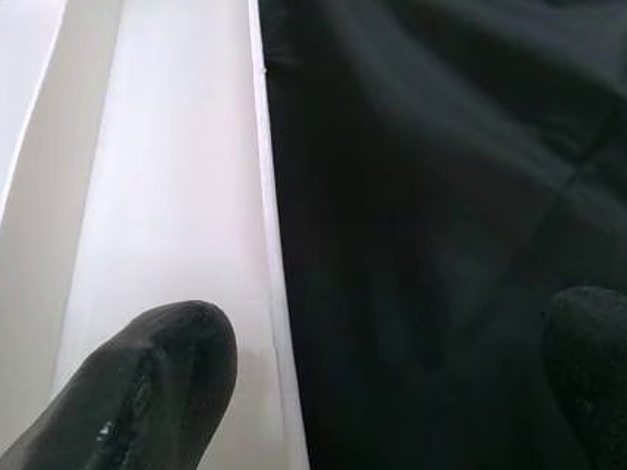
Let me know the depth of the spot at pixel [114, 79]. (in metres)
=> 0.207 metres
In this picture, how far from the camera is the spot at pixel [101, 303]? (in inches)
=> 5.8 inches
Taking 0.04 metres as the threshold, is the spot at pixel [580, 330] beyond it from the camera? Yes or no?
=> yes
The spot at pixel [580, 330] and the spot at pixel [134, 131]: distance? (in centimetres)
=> 14.9 centimetres
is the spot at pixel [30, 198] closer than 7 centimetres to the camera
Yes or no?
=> no
